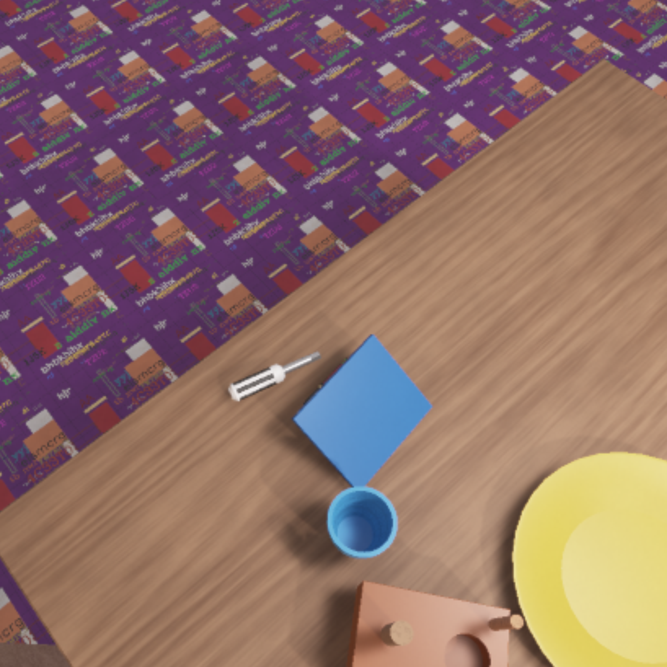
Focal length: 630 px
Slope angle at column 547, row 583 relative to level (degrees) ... 23
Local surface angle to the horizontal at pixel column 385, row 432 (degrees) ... 31
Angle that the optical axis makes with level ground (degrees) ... 62
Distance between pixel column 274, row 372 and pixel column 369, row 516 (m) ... 0.15
